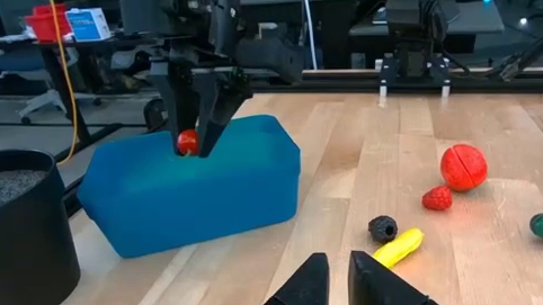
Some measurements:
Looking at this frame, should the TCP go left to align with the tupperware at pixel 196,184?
Yes
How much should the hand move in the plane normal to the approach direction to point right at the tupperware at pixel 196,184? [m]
Left: 0.102 metres; down: 0.031 metres
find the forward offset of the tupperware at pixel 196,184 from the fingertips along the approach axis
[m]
0.193 metres
